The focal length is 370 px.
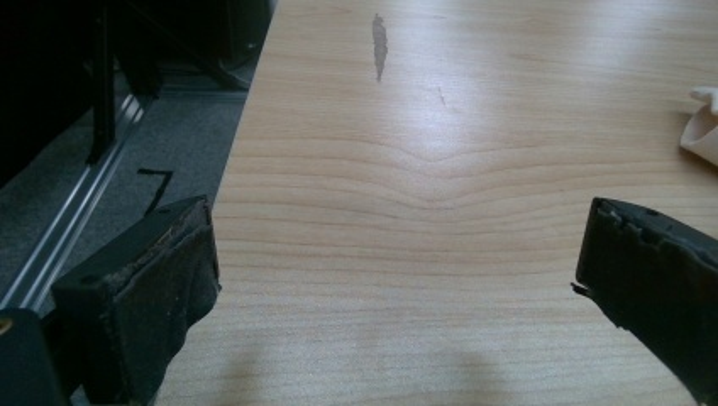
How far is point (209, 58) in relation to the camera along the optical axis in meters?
1.262

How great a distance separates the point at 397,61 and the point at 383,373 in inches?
7.21

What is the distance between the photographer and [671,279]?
0.218 feet

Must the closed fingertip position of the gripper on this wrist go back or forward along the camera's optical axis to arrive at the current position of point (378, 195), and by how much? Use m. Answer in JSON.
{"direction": "forward", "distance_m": 0.041}

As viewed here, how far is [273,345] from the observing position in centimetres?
11.2

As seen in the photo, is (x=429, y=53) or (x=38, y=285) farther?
(x=38, y=285)

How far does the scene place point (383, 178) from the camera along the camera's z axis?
0.161 m

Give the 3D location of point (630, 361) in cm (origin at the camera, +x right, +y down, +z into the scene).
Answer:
(8.7, 5.1, 11.7)

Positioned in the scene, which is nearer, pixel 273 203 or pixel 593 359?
pixel 593 359

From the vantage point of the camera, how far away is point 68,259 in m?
0.853

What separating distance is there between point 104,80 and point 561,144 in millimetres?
1235

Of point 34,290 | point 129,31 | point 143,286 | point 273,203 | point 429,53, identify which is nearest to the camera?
point 143,286

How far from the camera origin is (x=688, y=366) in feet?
0.214

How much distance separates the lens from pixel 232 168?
0.159 m

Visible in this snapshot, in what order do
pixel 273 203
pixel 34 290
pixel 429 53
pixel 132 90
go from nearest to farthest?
pixel 273 203
pixel 429 53
pixel 34 290
pixel 132 90

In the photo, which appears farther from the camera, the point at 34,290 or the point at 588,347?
the point at 34,290

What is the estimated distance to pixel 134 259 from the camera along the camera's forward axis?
0.199 ft

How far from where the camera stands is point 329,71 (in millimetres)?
214

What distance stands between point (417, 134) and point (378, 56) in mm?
76

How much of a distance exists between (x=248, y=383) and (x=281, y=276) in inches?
1.38

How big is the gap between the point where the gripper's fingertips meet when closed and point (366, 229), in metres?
0.030

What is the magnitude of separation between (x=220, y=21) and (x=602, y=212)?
4.429 ft

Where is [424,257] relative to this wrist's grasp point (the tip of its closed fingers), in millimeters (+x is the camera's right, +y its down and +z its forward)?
(14, 13, 23)

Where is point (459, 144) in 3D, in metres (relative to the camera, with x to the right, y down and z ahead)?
(0.049, -0.029, 0.180)

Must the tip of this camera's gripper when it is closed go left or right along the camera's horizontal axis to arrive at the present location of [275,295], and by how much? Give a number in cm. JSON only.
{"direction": "left", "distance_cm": 3.8}

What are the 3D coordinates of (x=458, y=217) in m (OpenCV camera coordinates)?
(0.040, 0.006, 0.150)

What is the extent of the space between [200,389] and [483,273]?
99mm
